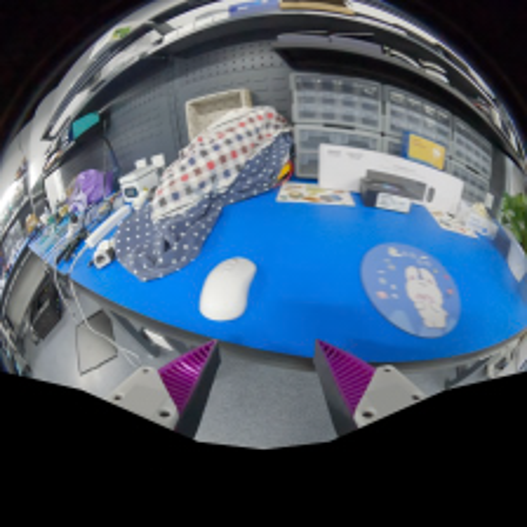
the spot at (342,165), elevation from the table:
8 cm.
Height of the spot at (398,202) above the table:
3 cm.
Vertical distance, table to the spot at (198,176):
10 cm.
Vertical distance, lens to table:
23 cm.
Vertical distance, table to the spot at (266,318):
0 cm.
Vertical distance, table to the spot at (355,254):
0 cm.
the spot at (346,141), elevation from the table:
15 cm.
